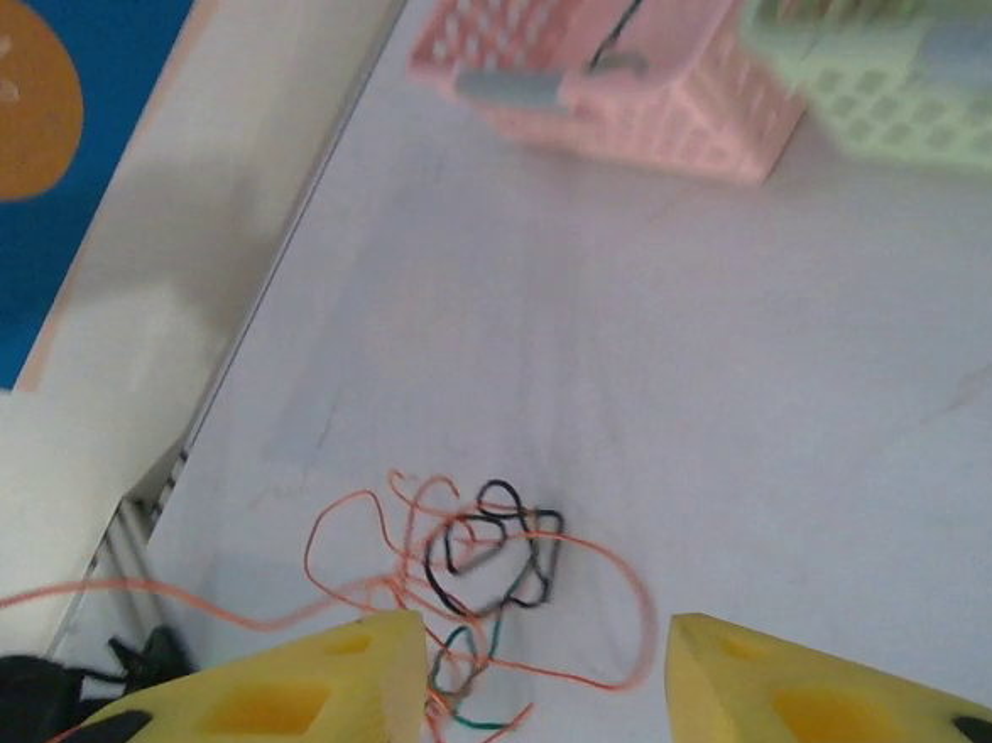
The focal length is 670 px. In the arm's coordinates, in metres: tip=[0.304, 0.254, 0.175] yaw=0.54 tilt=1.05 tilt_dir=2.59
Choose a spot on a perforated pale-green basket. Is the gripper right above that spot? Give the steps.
Perforated pale-green basket: at (943, 83)
Going straight down, the gripper lands at: (867, 672)
Gap right in the picture ≈ 0.066 m
Gap up in the picture ≈ 0.143 m
Picture right, in the arm's axes = (cos(yaw), sin(yaw)) = (cos(0.54), sin(0.54)) = (0.858, 0.514)
Picture up, in the arm's axes = (-sin(yaw), cos(yaw)) = (-0.514, 0.858)
Move = gap right × picture right + gap up × picture up = 0.066 × (0.858, 0.514) + 0.143 × (-0.514, 0.858) = (-0.017, 0.157) m
New position = tip + move = (0.304, 0.254) + (-0.017, 0.157) = (0.287, 0.411) m
Distance to move = √((-0.017)² + 0.157²) = 0.158 m
Lined up (within 0.02 m)? 0.158 ≥ 0.02, so no
